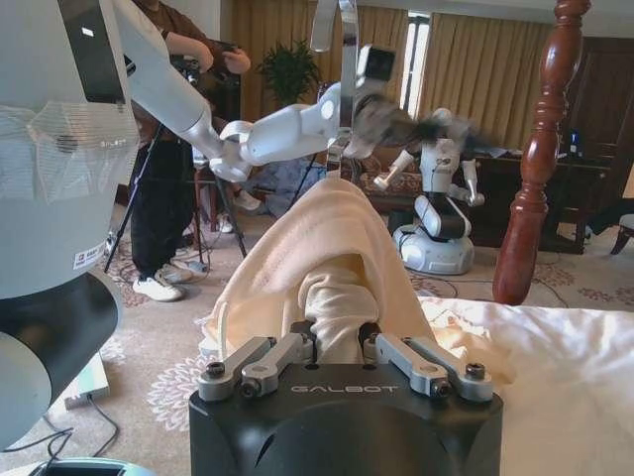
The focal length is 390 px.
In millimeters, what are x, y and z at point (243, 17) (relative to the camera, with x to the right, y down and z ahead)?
(-786, -2554, 4392)

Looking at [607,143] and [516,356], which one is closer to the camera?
[516,356]

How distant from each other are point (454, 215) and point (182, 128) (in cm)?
229.5

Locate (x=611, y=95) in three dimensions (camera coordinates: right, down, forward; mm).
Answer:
(3276, -1588, 4192)

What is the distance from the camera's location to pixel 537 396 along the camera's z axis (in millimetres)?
599

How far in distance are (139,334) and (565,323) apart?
161.1cm

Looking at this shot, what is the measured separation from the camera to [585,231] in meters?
3.710

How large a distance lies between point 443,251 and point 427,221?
0.232 meters

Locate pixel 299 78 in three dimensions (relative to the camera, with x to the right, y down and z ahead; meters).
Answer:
(-0.136, -1.784, 4.252)

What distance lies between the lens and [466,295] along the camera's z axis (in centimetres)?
243.8

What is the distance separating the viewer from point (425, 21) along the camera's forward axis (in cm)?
464.8

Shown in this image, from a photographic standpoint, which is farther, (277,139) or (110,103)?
(277,139)

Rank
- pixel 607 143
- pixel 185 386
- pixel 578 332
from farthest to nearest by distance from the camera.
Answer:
1. pixel 607 143
2. pixel 185 386
3. pixel 578 332

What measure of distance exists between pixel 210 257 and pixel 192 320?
2.718 ft

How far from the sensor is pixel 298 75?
13.906ft

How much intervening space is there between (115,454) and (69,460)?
0.909 ft

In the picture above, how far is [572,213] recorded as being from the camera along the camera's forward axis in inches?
148.23

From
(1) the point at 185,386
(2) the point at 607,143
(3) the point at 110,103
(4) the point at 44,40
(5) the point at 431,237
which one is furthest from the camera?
(2) the point at 607,143

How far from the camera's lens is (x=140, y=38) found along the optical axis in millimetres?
543

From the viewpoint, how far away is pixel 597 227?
142.72 inches

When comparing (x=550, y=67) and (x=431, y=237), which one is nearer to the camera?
(x=550, y=67)

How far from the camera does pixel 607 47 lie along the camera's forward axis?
4070 mm

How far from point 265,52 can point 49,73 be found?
15.281 ft
